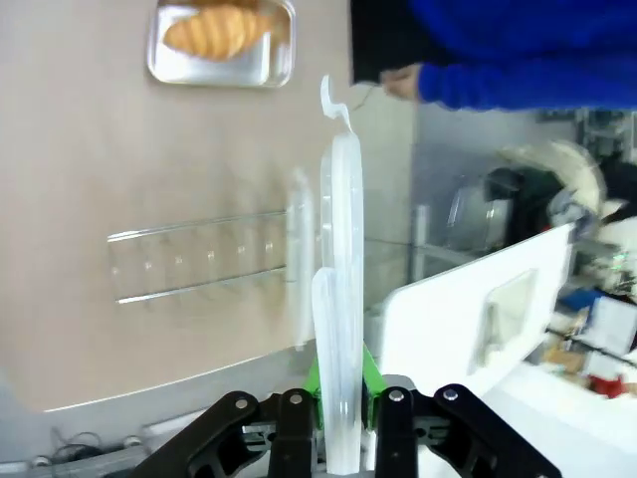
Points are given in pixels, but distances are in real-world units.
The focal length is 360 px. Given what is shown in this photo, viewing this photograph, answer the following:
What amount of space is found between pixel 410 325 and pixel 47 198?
73.6 cm

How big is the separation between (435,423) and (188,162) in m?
0.435

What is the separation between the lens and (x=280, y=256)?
556mm

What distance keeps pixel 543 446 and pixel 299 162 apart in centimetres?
149.4

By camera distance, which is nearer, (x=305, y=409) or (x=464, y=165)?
(x=305, y=409)

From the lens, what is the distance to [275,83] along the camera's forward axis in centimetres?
47.6

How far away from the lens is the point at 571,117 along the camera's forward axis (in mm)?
2525

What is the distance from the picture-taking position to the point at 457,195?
7.137ft

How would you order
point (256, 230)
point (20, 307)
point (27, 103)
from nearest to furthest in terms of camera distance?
point (27, 103), point (20, 307), point (256, 230)

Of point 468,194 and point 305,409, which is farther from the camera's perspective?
point 468,194

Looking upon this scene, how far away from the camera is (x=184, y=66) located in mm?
402

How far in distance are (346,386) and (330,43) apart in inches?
21.19

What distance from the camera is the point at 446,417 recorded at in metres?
0.097

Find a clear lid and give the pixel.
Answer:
(340, 250)

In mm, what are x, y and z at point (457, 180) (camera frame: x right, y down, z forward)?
(870, -429, 2137)

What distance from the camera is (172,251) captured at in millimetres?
459

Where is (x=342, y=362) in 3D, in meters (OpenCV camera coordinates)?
(0.008, 0.038, 0.116)

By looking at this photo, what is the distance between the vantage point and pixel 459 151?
209.1 centimetres
